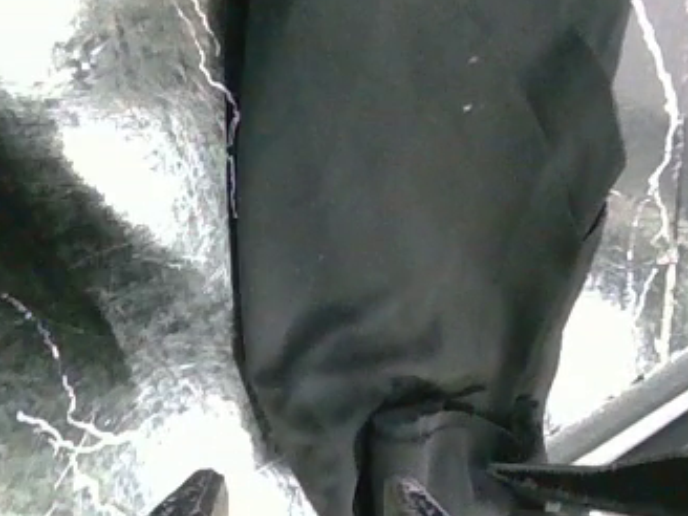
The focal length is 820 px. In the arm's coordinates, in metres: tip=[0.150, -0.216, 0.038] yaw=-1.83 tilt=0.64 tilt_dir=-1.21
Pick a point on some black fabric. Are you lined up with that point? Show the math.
Black fabric: at (431, 158)
Spot straight below the gripper: (236, 407)
Gap right in the picture ≈ 0.042 m
Gap up in the picture ≈ 0.048 m
Picture right, in the arm's axes = (cos(yaw), sin(yaw)) = (cos(-1.83), sin(-1.83)) = (-0.256, -0.967)
Picture up, in the arm's axes = (-sin(yaw), cos(yaw)) = (0.967, -0.256)
Move = gap right * picture right + gap up * picture up = 0.042 * (-0.256, -0.967) + 0.048 * (0.967, -0.256) = (0.036, -0.053) m
Goal = tip + move = (0.150, -0.216) + (0.036, -0.053) = (0.186, -0.269) m
Length of the move = sqrt(0.036^2 + (-0.053)^2) = 0.064 m
Lined up (within 0.02 m)? 0.064 >= 0.02, so no
